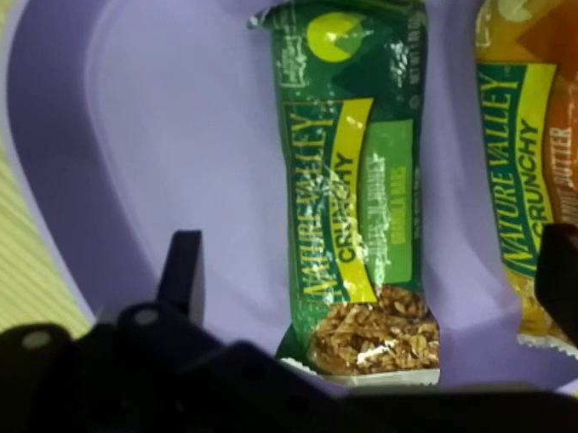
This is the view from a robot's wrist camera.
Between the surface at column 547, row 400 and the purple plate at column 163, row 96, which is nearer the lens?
surface at column 547, row 400
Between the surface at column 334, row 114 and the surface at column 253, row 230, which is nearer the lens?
surface at column 334, row 114
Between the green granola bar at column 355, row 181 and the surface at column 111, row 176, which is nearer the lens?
green granola bar at column 355, row 181
